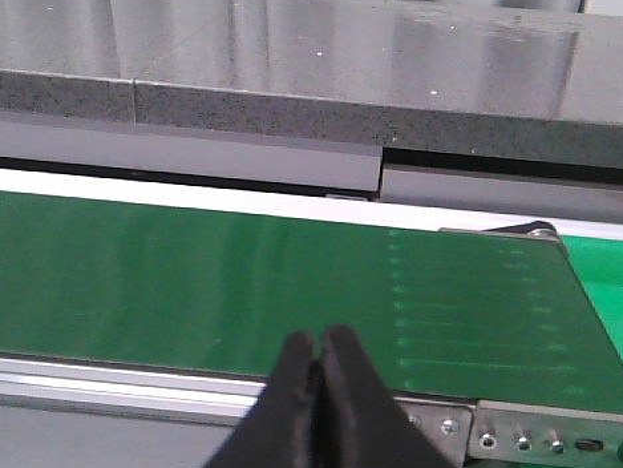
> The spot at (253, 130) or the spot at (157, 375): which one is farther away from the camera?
the spot at (253, 130)
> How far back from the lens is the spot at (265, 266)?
~0.363 meters
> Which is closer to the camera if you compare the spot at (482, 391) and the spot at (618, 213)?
the spot at (482, 391)
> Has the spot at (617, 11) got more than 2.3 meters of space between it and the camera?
no
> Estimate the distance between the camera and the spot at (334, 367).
~0.097 meters
